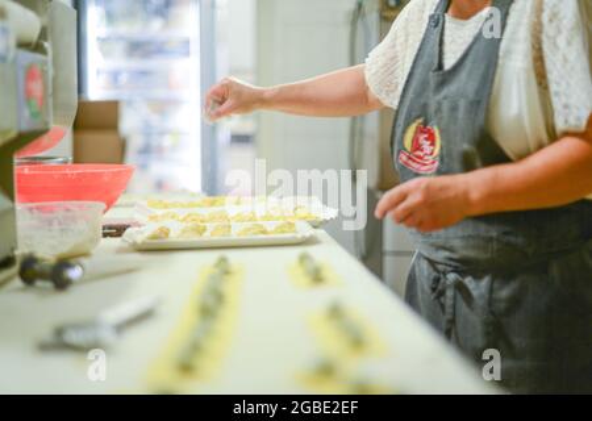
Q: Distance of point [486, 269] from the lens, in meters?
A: 1.93
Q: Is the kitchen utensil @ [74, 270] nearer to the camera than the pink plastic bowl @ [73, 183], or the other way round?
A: kitchen utensil
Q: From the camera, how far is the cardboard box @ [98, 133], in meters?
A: 4.08
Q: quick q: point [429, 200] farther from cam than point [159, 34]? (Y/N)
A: N.
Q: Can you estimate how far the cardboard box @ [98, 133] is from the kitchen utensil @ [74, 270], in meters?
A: 2.49
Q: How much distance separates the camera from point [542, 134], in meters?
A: 1.88
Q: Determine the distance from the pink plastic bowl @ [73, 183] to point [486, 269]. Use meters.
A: 0.79
